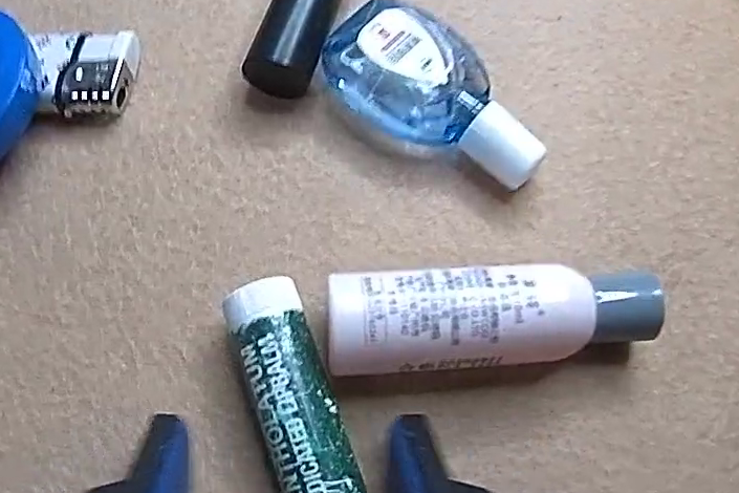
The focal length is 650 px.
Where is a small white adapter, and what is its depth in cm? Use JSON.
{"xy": [89, 68], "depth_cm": 15.1}
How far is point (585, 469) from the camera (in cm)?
12.5
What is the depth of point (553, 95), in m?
0.152
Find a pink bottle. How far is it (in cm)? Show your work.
Position in the image: (455, 331)
Opposite edges: (492, 266), (498, 368)
Size in pixels = √((498 − 492)² + (368 − 266)²) = 102 px
Physical size ≈ 2.0 cm
Depth = focal length × physical size / size in pixels = 650 × 2.0 / 102 = 12.7 cm
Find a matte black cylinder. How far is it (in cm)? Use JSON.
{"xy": [303, 6], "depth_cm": 14.8}
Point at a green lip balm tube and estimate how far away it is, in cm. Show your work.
Position in the image: (306, 451)
Opposite edges: (269, 469), (350, 440)
Size in pixels = √((350 − 269)² + (469 − 440)²) = 86 px
Physical size ≈ 1.6 cm
Depth = focal length × physical size / size in pixels = 650 × 1.6 / 86 = 12.1 cm
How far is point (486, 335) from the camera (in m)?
0.118
